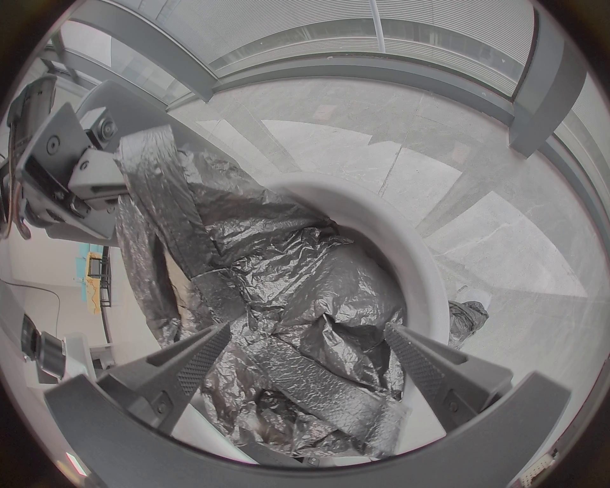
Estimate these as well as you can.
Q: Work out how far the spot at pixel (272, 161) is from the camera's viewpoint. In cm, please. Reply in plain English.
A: The camera is separated from the spot at pixel (272, 161) by 44.2 cm.
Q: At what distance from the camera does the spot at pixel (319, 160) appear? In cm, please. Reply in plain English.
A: From the viewpoint of this photo, the spot at pixel (319, 160) is 38.5 cm away.
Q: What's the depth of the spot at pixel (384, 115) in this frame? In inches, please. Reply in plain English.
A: Along the camera's viewing axis, the spot at pixel (384, 115) is 13.1 in out.
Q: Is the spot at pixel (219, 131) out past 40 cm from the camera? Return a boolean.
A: True
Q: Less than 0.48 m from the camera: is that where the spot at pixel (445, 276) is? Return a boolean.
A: True
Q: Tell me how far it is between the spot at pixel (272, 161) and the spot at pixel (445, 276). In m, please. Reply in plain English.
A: distance from the spot at pixel (272, 161) to the spot at pixel (445, 276) is roughly 0.506 m
